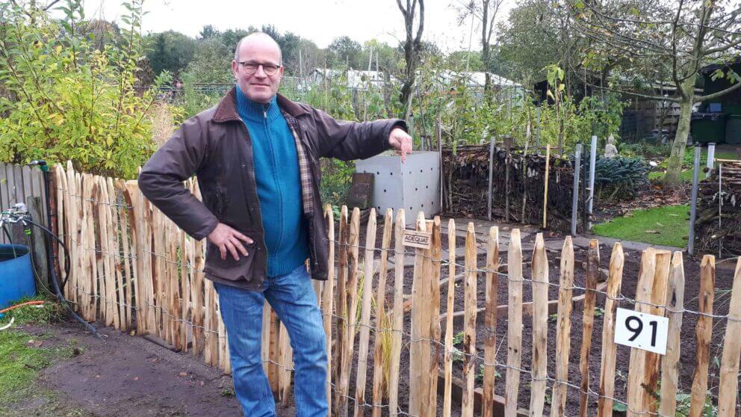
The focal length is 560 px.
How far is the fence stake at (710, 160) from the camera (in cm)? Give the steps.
Edges: (712, 142), (707, 178)
True size: about 37.9 cm
Size in pixels = sqrt((712 - 707)^2 + (178 - 142)^2) = 36 px
Distance from the camera = focal length * true size / size in pixels = 560 * 37.9 / 36 = 589.6 cm
